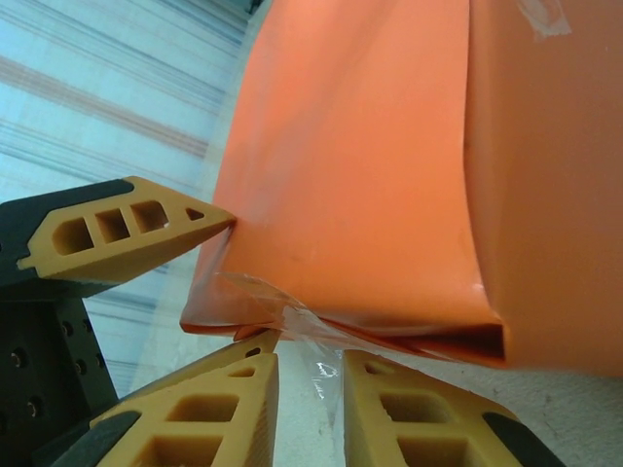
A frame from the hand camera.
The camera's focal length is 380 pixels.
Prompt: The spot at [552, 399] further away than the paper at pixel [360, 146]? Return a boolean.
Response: True

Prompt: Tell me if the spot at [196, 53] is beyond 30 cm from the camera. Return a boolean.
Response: True

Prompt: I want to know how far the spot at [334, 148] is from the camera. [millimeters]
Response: Approximately 88 mm.

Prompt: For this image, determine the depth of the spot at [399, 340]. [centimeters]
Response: It's about 7.3 cm away.

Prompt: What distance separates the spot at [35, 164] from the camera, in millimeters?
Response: Roughly 592 mm.

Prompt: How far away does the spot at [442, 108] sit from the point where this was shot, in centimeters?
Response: Its depth is about 6.1 cm.

